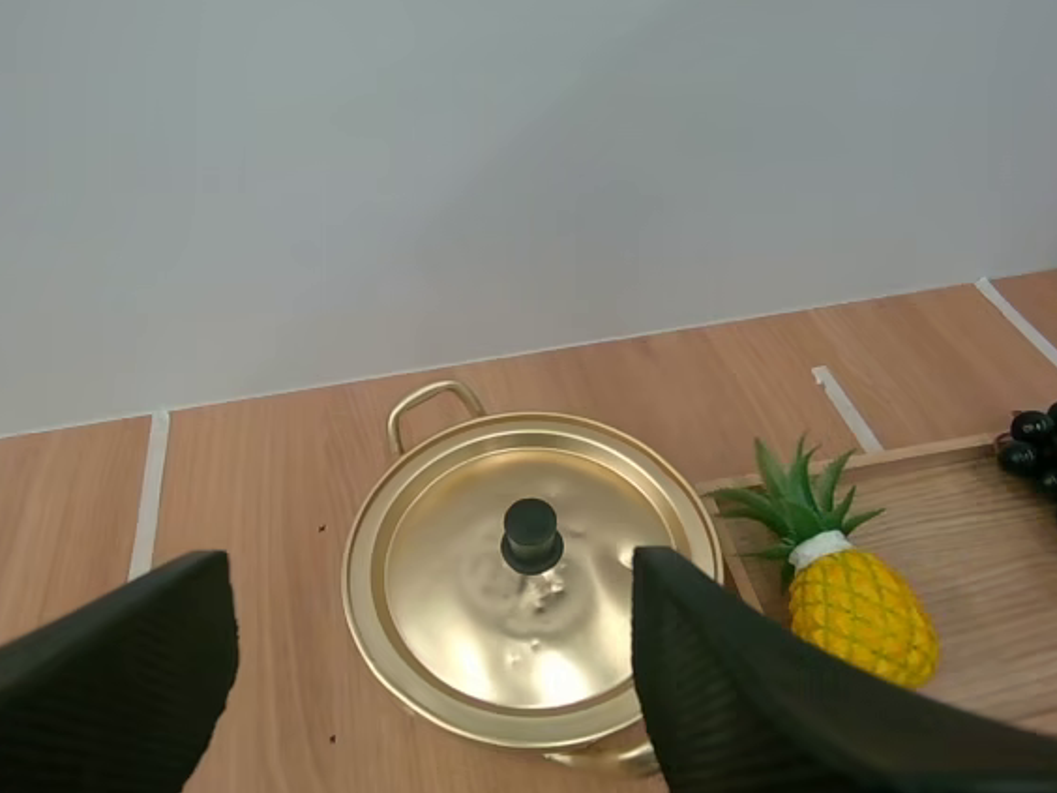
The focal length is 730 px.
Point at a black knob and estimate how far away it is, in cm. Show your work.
Pixel: (531, 544)
Edge pixels: (531, 499), (531, 574)
Span in pixels = 574 - 499 = 75 px
True span ≈ 3.4 cm
Depth = focal length * true span / span in pixels = 730 * 3.4 / 75 = 33.1 cm
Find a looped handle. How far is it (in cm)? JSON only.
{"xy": [435, 389], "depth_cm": 38.3}
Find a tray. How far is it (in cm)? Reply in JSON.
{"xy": [1003, 582], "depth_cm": 38.4}
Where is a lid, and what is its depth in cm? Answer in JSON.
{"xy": [490, 548], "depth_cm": 33.2}
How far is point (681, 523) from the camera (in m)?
0.342
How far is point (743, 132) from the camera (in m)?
0.429
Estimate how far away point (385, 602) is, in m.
0.324
